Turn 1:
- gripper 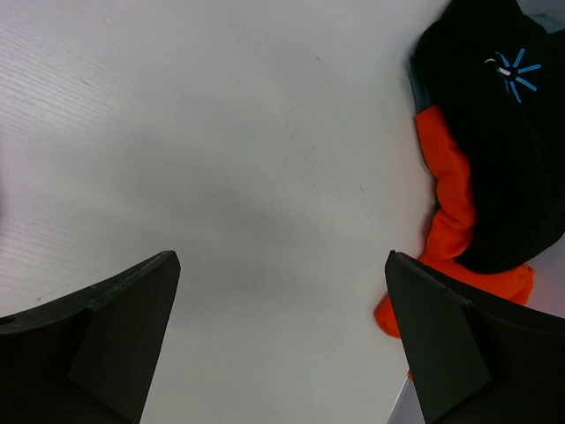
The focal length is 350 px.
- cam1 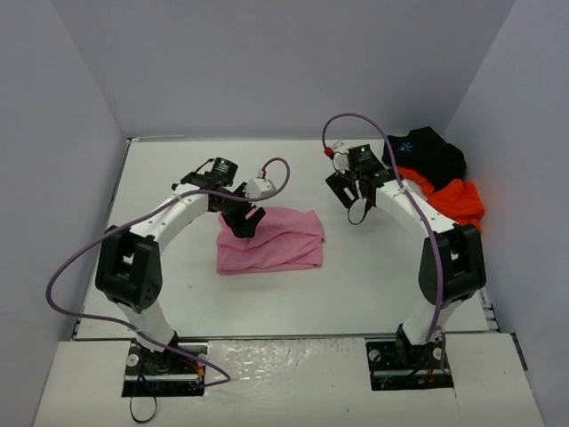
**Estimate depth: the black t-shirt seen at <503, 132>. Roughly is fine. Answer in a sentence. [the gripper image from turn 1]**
The distance between the lens and the black t-shirt seen at <503, 132> is 28 cm.

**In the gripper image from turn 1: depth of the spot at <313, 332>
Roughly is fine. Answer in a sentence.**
The distance from the camera to the spot at <313, 332> is 33 cm.

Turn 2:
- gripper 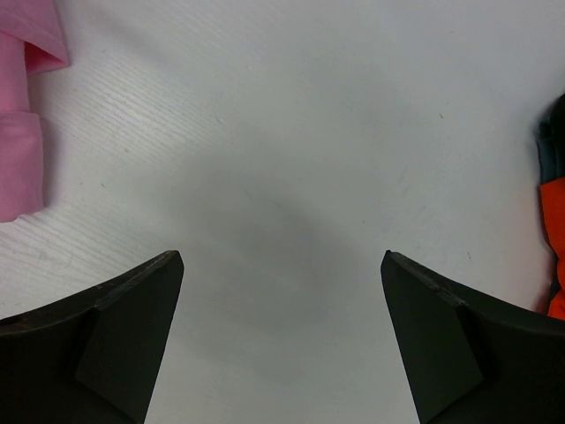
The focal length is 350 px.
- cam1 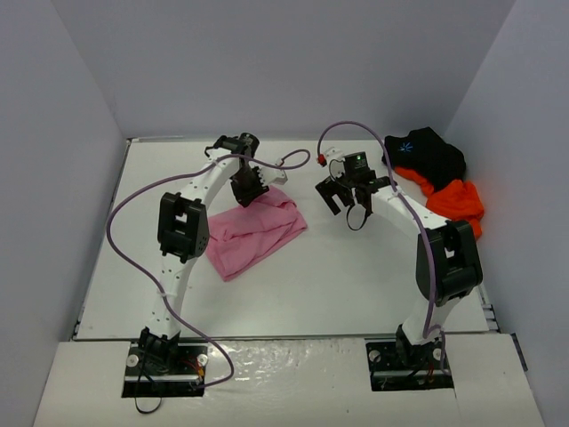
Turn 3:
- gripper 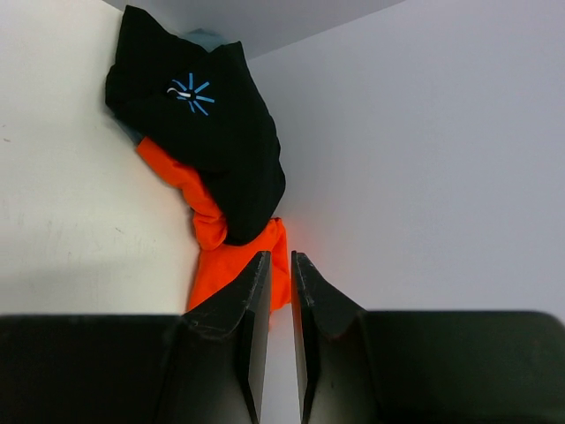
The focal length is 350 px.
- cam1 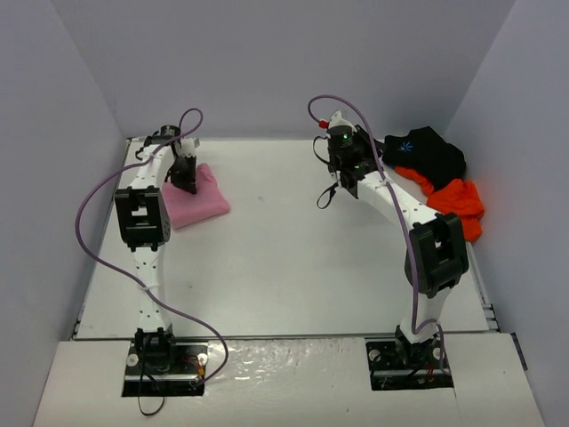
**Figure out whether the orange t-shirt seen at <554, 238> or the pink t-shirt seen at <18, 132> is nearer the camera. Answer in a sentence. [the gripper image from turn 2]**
Between the pink t-shirt seen at <18, 132> and the orange t-shirt seen at <554, 238>, the one closer to the camera is the pink t-shirt.

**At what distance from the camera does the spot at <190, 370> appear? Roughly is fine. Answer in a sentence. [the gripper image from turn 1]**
The camera's distance to the spot at <190, 370> comes out to 28 cm.

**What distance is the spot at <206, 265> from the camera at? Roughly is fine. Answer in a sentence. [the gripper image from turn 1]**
The distance from the camera to the spot at <206, 265> is 27 cm.

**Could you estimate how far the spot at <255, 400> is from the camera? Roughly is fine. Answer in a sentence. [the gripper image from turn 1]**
From where the picture was taken, the spot at <255, 400> is about 31 cm away.

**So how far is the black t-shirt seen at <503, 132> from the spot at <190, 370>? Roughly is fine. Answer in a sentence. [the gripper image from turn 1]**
In the real scene, the black t-shirt seen at <503, 132> and the spot at <190, 370> are separated by 32 cm, point to point.

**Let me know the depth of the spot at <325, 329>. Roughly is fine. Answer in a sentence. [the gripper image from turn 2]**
The spot at <325, 329> appears at a camera distance of 27 cm.

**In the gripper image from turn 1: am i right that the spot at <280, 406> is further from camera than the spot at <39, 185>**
Yep

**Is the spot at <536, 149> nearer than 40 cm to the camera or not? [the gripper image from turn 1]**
Yep

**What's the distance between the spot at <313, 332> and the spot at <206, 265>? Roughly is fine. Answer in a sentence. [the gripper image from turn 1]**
The 3D distance between the spot at <313, 332> and the spot at <206, 265> comes to 13 cm.

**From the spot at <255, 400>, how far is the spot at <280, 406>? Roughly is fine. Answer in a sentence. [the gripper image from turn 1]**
A straight line from the spot at <255, 400> to the spot at <280, 406> would be 3 cm long.

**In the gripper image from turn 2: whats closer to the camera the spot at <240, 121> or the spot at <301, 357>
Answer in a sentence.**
Between the spot at <240, 121> and the spot at <301, 357>, the one more in the foreground is the spot at <240, 121>.

